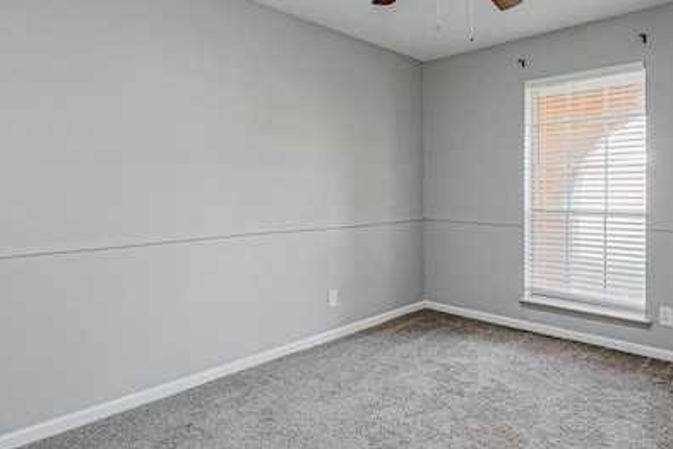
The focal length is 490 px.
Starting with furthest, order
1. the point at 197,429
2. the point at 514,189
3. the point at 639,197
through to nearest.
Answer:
the point at 514,189, the point at 639,197, the point at 197,429

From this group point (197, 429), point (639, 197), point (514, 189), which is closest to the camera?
point (197, 429)

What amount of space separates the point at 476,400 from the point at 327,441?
0.91 meters

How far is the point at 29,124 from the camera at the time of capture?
260 cm

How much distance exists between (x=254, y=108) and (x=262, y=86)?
0.18 metres

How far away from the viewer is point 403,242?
4.61 m

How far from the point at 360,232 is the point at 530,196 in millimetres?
1477

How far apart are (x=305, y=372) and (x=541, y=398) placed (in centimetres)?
150

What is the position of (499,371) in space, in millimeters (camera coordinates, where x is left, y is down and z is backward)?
(-1097, 974, -3238)

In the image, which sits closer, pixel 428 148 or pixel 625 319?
pixel 625 319

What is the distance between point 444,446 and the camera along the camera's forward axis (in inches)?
94.0

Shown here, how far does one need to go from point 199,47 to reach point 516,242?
9.38 ft

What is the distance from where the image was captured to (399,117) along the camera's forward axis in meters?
4.49

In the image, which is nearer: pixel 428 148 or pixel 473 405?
pixel 473 405

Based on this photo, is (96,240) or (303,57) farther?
(303,57)

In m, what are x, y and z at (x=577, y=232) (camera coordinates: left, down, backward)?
(-1.93, 0.06, -3.70)

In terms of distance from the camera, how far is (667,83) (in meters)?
3.04

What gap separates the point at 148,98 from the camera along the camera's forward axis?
297cm

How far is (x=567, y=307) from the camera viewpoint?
372 cm

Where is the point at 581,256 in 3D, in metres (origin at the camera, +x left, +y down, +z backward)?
(-1.95, 0.26, -3.70)

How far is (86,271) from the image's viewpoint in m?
2.82

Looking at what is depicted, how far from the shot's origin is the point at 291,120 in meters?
3.68

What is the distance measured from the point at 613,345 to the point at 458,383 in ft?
4.41
